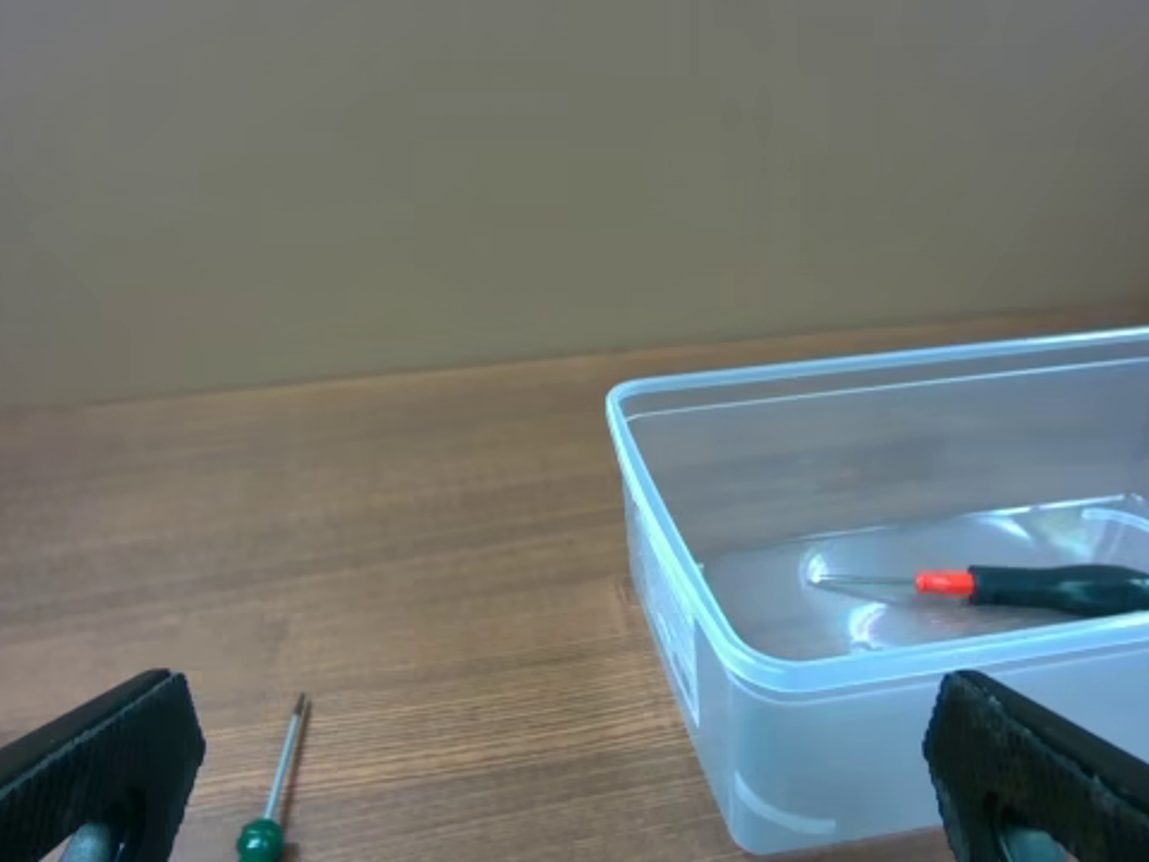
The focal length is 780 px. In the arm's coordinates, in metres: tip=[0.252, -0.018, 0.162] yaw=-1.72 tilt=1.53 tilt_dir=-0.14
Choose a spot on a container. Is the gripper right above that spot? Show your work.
Container: pixel (1123, 446)
Where the gripper would land: below the picture
Error right in the picture ≈ 0.278 m
Error up in the picture ≈ 0.277 m
Picture right, in the arm's axes = (cos(yaw), sin(yaw)) = (cos(-1.72), sin(-1.72)) = (-0.149, -0.989)
Picture up, in the arm's axes = (-sin(yaw), cos(yaw)) = (0.989, -0.149)
Move = error right * picture right + error up * picture up = 0.278 * (-0.149, -0.989) + 0.277 * (0.989, -0.149) = (0.233, -0.316) m
Goal = tip + move = (0.252, -0.018) + (0.233, -0.316) = (0.485, -0.334) m
Length of the move = sqrt(0.233^2 + (-0.316)^2) = 0.393 m
Lined up (within 0.02 m)? 0.393 >= 0.02, so no
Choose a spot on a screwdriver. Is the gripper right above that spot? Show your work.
Screwdriver: pixel (1085, 590)
Where the gripper would land: below the picture
Error right in the picture ≈ 0.221 m
Error up in the picture ≈ 0.199 m
Picture right, in the arm's axes = (cos(yaw), sin(yaw)) = (cos(-1.72), sin(-1.72)) = (-0.149, -0.989)
Picture up, in the arm's axes = (-sin(yaw), cos(yaw)) = (0.989, -0.149)
Move = error right * picture right + error up * picture up = 0.221 * (-0.149, -0.989) + 0.199 * (0.989, -0.149) = (0.164, -0.248) m
Goal = tip + move = (0.252, -0.018) + (0.164, -0.248) = (0.416, -0.266) m
Length of the move = sqrt(0.164^2 + (-0.248)^2) = 0.297 m
Lined up (within 0.02 m)? 0.297 >= 0.02, so no
